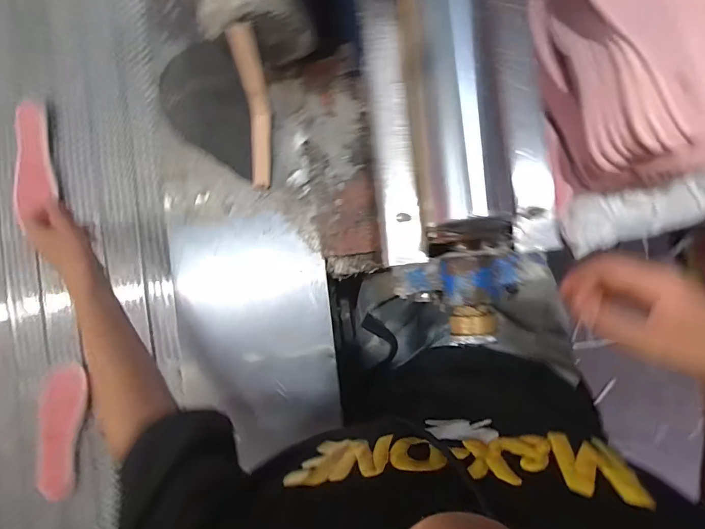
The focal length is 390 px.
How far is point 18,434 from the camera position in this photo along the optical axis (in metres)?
0.704

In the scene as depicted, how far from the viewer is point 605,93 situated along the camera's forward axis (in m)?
0.401

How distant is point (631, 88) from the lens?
1.241 ft

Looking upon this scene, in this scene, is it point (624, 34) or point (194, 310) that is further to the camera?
point (194, 310)

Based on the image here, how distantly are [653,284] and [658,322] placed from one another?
0.031 metres

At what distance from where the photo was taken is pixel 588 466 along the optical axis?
270 millimetres

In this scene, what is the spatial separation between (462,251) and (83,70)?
29.45 inches

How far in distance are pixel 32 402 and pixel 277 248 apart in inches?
21.54

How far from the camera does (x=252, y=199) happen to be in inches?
24.22

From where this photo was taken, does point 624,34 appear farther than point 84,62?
No

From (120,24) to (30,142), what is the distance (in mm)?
262

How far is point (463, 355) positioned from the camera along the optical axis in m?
0.598

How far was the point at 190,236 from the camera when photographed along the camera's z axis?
0.621 meters

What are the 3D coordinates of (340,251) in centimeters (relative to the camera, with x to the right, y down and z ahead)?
(-1.7, -1.8, 56.5)

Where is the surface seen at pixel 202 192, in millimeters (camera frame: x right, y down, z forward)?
(-239, -115, 620)

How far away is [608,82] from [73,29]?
829 millimetres

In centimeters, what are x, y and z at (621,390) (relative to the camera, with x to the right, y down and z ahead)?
(83.3, 39.0, 120.6)

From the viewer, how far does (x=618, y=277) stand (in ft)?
1.071

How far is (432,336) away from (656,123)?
42.2 centimetres

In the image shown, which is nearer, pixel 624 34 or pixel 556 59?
pixel 624 34

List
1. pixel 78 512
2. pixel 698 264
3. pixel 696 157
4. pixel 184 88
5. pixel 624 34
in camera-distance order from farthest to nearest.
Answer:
pixel 698 264 > pixel 78 512 > pixel 184 88 > pixel 696 157 > pixel 624 34

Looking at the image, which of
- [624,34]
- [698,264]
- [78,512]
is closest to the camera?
[624,34]

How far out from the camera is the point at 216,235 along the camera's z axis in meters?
0.622
